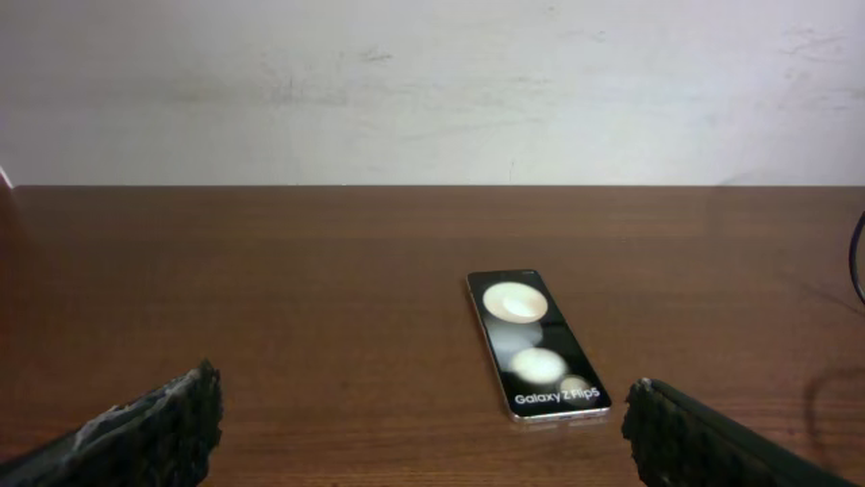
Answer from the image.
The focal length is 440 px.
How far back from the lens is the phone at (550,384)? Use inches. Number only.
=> 12.3
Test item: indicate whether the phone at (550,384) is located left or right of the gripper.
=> right
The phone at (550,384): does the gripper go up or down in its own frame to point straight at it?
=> down
